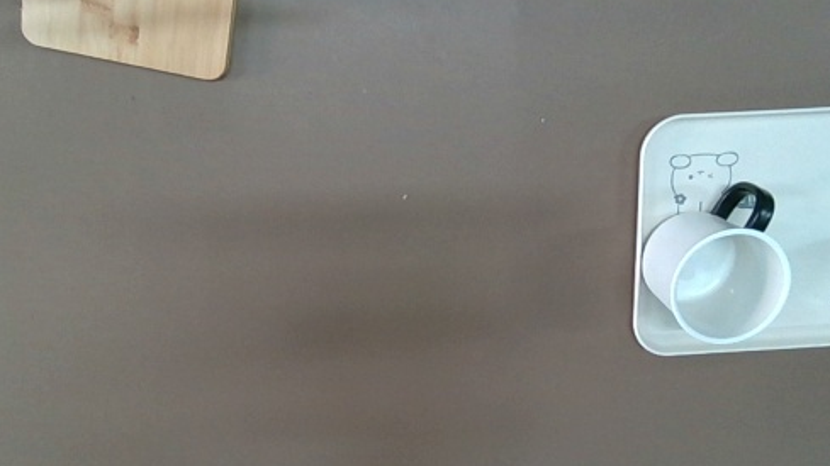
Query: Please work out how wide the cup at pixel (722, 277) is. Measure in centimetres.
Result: Around 9.5 centimetres across.
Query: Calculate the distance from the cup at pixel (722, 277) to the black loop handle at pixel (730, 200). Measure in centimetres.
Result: Roughly 7.9 centimetres in a straight line.
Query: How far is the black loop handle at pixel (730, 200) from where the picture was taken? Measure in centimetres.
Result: Its depth is about 55.2 centimetres.
